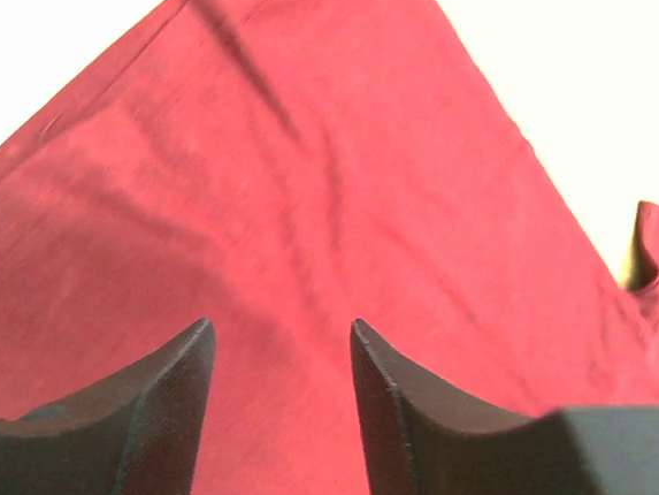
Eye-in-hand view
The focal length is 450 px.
- how far forward along the gripper's axis is the maroon cloth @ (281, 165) relative to the finger tips
I need it in inches.
- 3.7 inches
